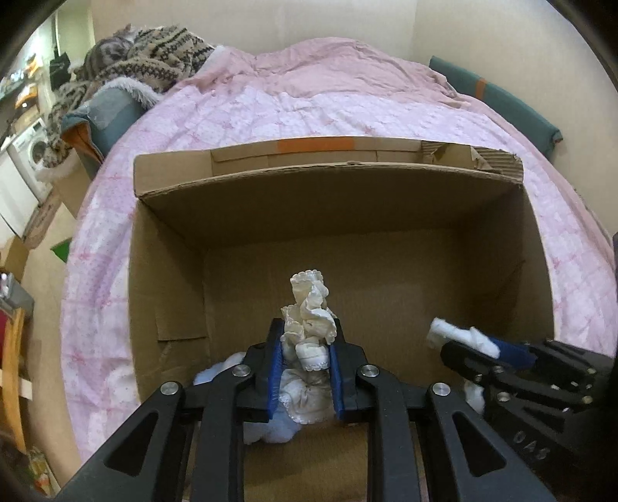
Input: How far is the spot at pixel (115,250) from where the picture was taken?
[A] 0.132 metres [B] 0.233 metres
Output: B
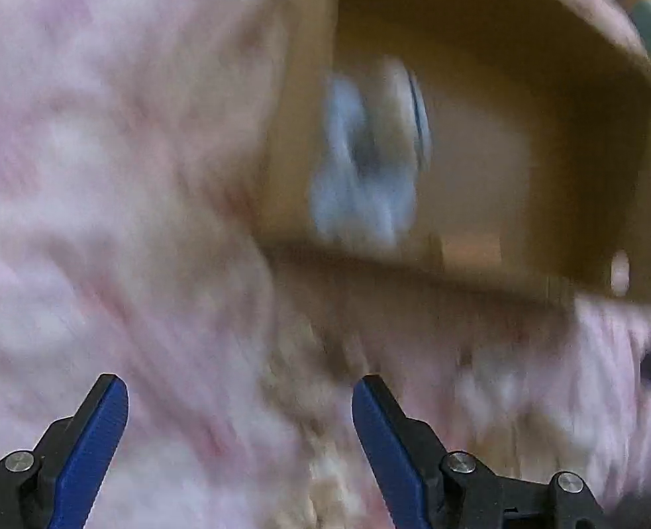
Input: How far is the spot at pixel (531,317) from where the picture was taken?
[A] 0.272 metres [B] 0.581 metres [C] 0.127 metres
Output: A
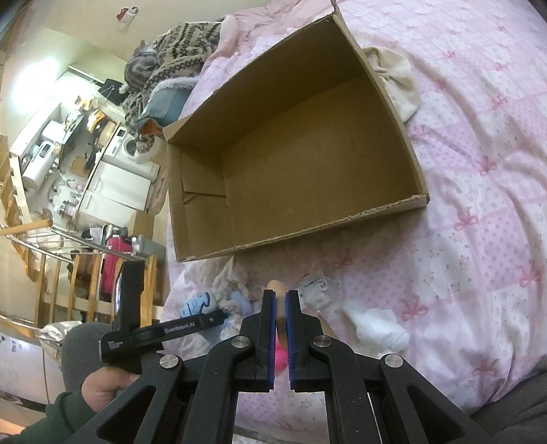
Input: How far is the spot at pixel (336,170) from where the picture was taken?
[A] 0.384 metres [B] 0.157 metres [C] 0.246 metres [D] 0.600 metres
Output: C
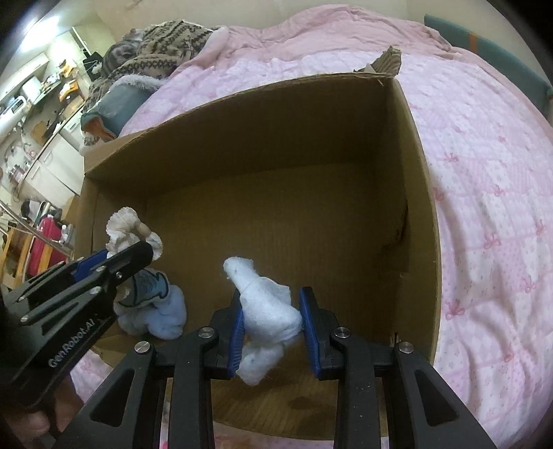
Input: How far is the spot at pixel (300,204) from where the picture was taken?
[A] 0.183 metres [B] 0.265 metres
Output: A
